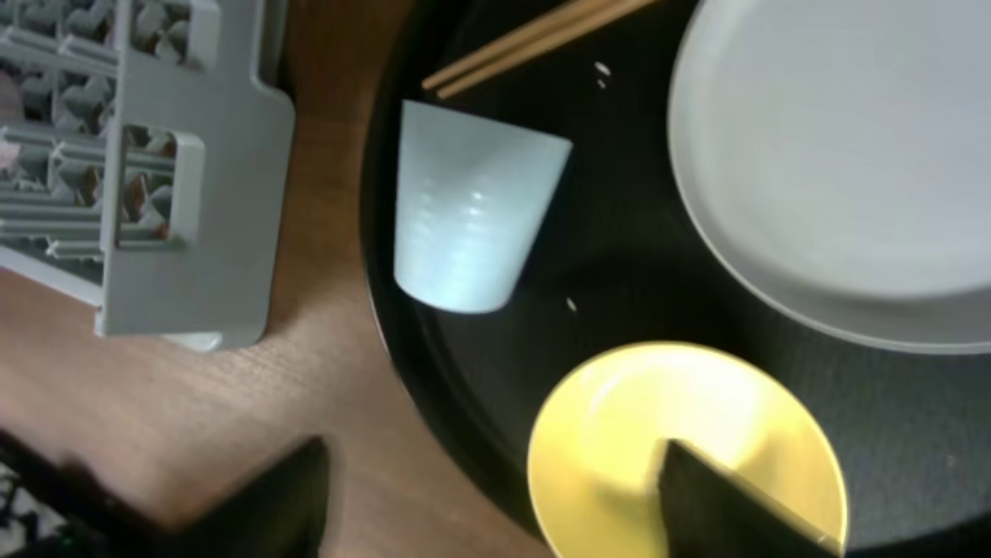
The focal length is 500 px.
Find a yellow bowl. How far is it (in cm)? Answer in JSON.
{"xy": [658, 392], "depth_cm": 23.6}
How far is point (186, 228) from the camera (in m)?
0.277
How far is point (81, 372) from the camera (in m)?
0.429
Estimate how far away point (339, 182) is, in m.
0.312
